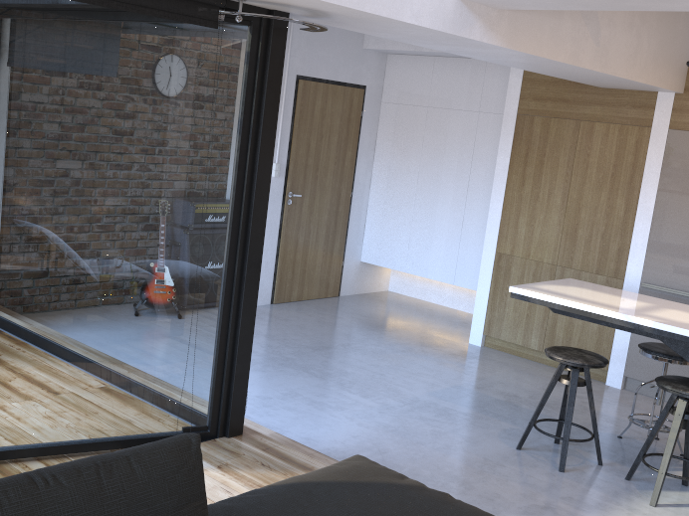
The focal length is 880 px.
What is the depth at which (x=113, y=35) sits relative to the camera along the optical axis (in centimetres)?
365

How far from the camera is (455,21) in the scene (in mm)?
4190

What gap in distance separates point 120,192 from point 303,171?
4.48 metres

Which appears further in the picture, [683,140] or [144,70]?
[683,140]

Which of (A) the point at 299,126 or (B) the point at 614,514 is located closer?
(B) the point at 614,514

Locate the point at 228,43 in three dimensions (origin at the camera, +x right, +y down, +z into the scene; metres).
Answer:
(-0.52, -0.97, 3.94)

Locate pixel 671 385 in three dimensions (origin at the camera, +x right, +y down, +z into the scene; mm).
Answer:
(1706, 666, 4736)

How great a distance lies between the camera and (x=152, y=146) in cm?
384

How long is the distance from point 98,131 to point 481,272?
457 cm

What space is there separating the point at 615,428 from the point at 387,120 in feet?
13.4

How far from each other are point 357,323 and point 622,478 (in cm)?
328

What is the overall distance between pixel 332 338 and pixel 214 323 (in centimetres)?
317

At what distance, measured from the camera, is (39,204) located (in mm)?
3619

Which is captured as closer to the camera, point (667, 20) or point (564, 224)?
point (667, 20)

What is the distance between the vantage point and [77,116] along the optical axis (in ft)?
11.9

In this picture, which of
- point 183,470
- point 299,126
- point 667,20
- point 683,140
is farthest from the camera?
point 299,126

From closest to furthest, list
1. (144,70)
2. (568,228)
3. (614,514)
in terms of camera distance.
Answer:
(144,70)
(614,514)
(568,228)

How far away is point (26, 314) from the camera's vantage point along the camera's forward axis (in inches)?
145

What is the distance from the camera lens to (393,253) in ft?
29.2

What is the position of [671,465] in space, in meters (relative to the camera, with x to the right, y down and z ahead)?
(1.93, 1.23, 5.37)

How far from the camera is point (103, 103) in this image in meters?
3.68

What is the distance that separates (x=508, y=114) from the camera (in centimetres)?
741

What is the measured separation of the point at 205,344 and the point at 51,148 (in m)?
1.18
